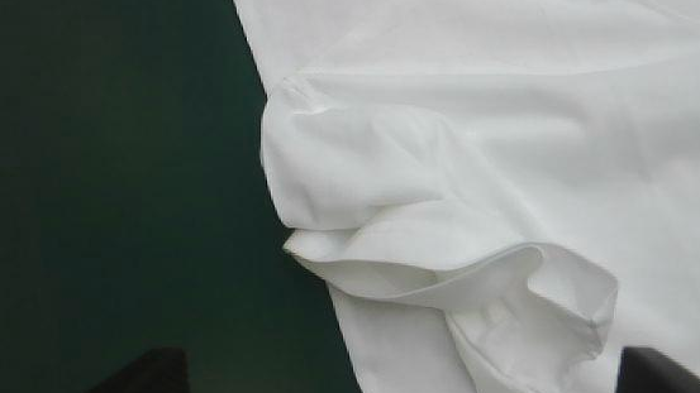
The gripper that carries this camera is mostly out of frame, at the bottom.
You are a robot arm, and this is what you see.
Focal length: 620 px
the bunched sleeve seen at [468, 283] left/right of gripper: Right
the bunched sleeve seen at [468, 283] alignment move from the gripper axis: Right: 2.9 centimeters; down: 4.6 centimeters
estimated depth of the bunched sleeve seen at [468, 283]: 26.9 centimeters
